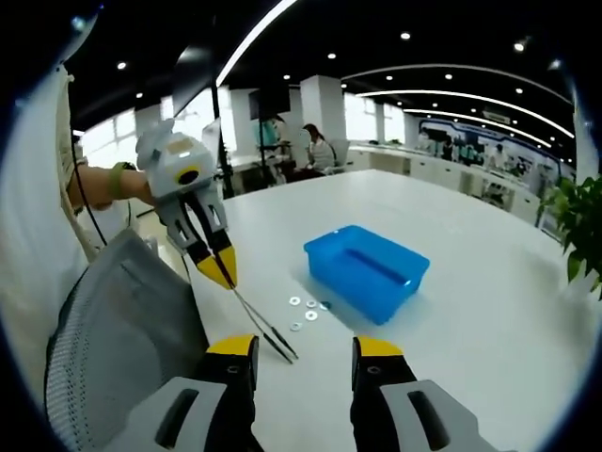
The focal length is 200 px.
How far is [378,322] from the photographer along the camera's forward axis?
8.86 inches

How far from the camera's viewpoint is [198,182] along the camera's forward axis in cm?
18.3

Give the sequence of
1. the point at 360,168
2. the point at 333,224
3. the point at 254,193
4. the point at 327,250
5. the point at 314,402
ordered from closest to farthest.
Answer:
the point at 314,402, the point at 327,250, the point at 333,224, the point at 254,193, the point at 360,168

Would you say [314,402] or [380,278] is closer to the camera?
[314,402]

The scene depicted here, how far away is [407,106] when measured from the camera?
4.66 metres

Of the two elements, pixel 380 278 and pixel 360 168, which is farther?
pixel 360 168

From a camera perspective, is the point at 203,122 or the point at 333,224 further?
the point at 203,122

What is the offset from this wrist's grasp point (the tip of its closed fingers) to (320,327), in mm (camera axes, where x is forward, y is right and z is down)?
(110, 18, 47)

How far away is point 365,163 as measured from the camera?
9.726 ft

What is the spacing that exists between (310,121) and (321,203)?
382.8 cm

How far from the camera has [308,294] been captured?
0.29 m

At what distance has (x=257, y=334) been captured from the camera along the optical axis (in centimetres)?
22.8

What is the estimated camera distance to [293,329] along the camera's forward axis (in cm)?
23.6

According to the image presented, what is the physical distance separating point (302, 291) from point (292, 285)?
0.070 ft

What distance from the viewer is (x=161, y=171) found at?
0.14 meters

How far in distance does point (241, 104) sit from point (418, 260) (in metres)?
4.69

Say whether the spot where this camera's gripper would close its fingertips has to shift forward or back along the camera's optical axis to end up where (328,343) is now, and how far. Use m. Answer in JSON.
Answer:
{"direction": "forward", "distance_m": 0.089}

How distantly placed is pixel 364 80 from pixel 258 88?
8.162 feet

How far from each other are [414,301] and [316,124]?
4107 mm

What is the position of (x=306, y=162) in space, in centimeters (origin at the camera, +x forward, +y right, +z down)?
(235.1, 3.6, -99.3)

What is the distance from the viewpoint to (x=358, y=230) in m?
0.35

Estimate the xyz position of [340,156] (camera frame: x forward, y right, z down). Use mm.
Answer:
(2284, 457, -1056)

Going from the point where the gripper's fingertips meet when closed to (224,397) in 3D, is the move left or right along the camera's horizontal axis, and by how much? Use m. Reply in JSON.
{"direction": "left", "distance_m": 0.031}

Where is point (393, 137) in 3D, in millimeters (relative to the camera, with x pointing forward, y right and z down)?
(5570, 3072, -3560)

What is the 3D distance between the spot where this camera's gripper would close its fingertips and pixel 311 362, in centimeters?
9.9

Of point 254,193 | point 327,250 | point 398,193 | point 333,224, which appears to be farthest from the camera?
point 254,193

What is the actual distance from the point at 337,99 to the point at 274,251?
4275 millimetres
